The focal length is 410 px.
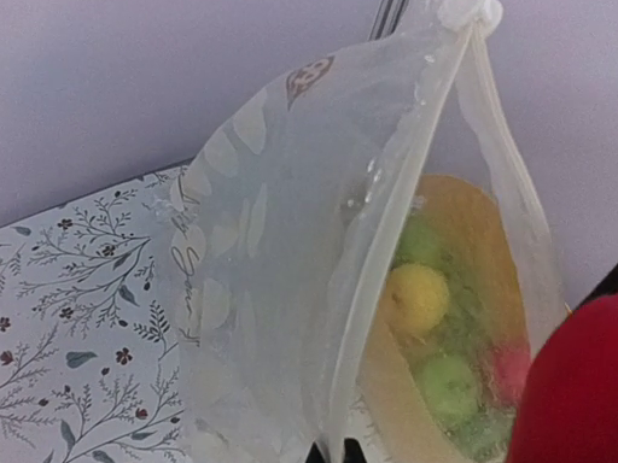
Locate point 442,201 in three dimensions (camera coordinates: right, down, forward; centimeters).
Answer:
(16.0, -3.6, 47.7)

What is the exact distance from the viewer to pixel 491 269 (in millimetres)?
441

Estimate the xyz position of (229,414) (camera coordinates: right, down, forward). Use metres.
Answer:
(-0.067, 0.151, 0.315)

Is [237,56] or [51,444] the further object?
[237,56]

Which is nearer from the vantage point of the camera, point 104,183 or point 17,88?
point 17,88

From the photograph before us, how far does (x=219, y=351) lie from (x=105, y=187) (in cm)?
30.0

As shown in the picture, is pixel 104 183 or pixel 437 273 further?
pixel 104 183

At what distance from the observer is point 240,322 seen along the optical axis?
1.181ft

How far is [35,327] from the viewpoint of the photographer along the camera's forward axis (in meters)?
0.349

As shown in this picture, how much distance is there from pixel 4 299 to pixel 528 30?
0.720 m

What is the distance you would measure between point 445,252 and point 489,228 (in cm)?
5.9

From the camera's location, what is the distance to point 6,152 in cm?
37.8

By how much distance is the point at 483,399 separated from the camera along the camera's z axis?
1.105 ft

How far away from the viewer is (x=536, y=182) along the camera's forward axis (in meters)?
0.528

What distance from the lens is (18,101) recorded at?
0.353 metres

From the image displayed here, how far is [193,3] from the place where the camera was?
41.6cm

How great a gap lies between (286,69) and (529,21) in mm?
356
